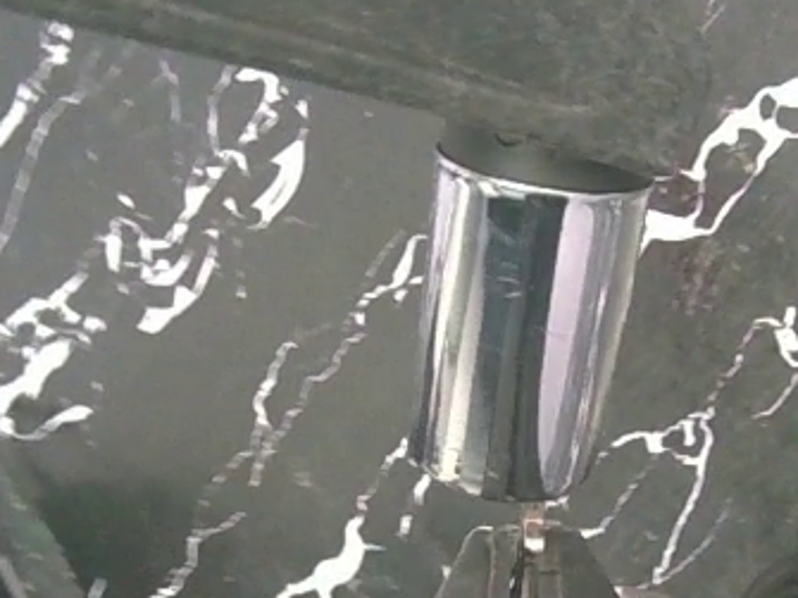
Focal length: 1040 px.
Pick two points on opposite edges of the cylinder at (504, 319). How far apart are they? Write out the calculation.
Actual size ≈ 2.3 cm
Edges: (425, 305), (619, 341)
Size in the image = √((619 - 425)² + (341 - 305)²) = 197 px
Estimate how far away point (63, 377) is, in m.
0.335
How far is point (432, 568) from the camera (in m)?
0.264
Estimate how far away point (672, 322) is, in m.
0.244
